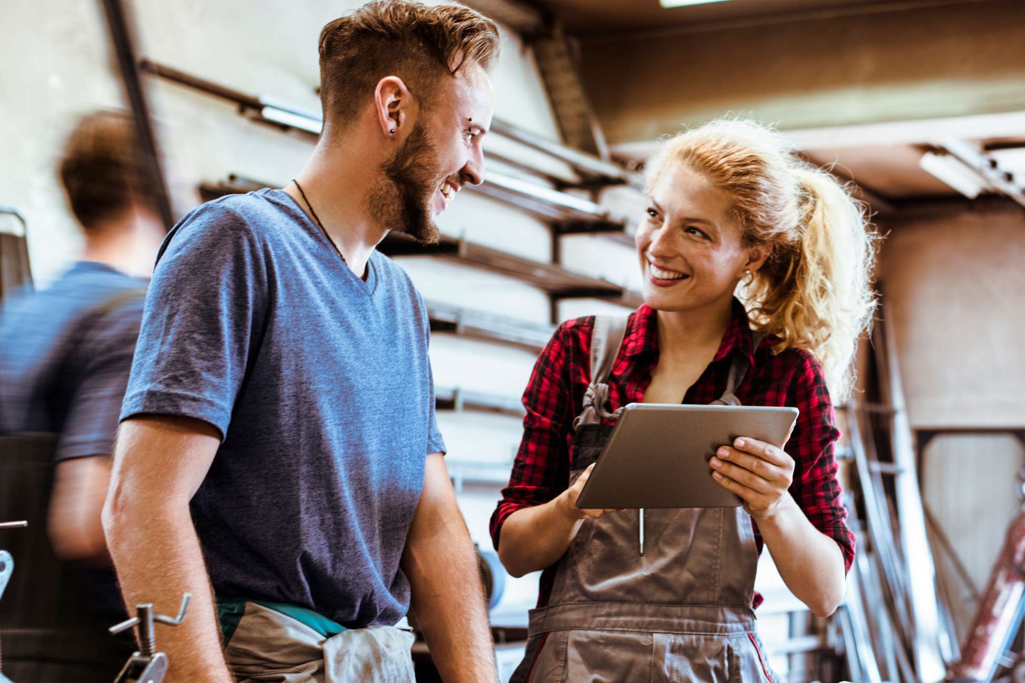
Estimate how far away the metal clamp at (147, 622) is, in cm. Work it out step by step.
Opposite edges: (190, 593), (136, 653)
Real size ≈ 6.3 cm
Size in pixels = sqrt((190 - 136)^2 + (653 - 593)^2) = 81 px
Focal length ≈ 1310 px
Depth = focal length * real size / size in pixels = 1310 * 6.3 / 81 = 101.9 cm
